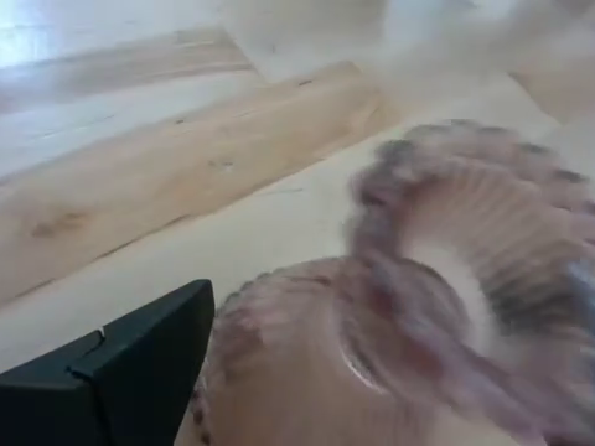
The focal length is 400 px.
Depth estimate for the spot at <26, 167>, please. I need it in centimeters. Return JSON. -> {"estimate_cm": 12.9}
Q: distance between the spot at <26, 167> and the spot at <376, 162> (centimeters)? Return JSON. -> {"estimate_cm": 12.7}
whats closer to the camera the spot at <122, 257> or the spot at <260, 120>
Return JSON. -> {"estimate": "spot at <122, 257>"}
